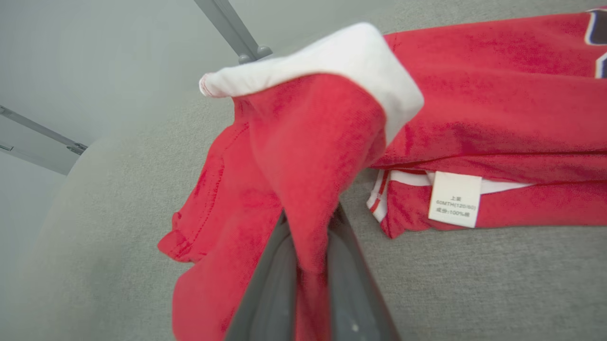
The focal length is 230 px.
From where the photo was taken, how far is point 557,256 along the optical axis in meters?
0.125

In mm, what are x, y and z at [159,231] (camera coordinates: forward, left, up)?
(261, 163, -68)

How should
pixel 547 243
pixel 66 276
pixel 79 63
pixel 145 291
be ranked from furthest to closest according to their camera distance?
pixel 79 63 → pixel 66 276 → pixel 145 291 → pixel 547 243

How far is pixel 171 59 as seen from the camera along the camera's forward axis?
0.692 m

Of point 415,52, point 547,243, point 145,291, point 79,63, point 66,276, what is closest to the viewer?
point 547,243

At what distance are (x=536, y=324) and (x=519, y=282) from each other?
0.071 feet

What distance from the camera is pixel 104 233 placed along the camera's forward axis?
12.08 inches

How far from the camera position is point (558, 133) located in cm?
11.3

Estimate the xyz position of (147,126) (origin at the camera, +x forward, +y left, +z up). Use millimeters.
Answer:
(403, 273, 77)

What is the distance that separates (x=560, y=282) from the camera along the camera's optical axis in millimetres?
121

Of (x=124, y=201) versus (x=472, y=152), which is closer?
(x=472, y=152)

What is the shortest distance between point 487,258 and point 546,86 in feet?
0.338

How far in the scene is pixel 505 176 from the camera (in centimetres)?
13.0

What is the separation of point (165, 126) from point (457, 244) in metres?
0.405

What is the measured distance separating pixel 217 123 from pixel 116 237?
192mm

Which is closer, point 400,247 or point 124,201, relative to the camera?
point 400,247

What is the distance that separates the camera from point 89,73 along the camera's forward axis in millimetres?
738

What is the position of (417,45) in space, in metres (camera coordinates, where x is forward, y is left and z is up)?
(0.185, -0.090, 0.100)

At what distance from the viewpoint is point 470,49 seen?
16.4 cm

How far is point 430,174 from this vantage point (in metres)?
0.150

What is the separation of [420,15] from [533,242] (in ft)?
0.818

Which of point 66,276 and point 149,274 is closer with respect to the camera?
point 149,274

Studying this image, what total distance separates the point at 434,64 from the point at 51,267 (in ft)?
1.846
